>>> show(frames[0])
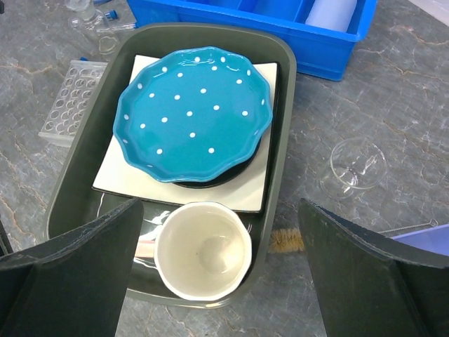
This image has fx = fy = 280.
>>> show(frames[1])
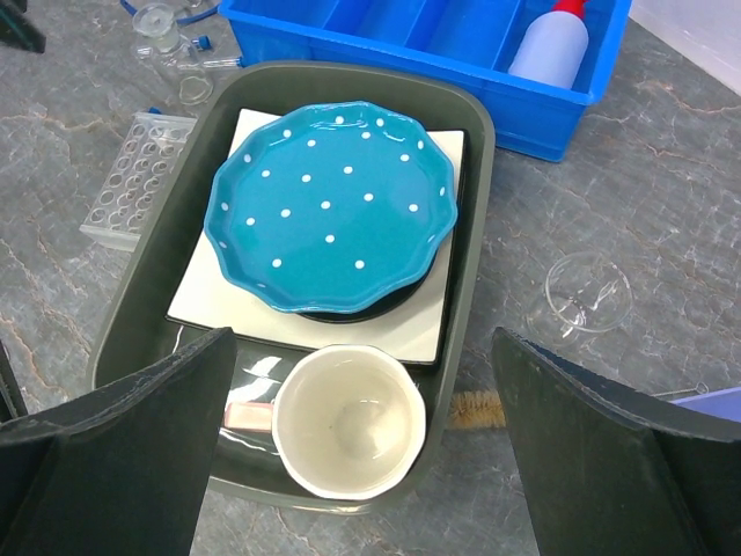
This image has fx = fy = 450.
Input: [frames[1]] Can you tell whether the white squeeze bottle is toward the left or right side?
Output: Right
